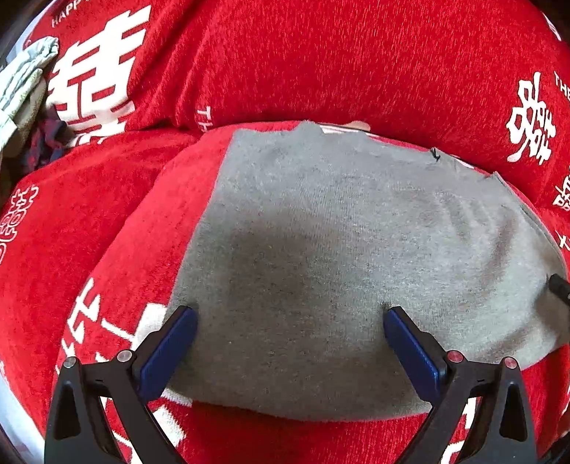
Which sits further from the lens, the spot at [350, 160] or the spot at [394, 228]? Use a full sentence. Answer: From the camera's viewpoint, the farther of the spot at [394, 228] and the spot at [350, 160] is the spot at [350, 160].
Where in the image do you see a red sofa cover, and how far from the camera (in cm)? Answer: [324, 57], 22.3cm
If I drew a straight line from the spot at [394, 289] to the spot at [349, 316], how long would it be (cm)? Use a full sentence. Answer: Between the spot at [394, 289] and the spot at [349, 316], the distance is 3.2cm.
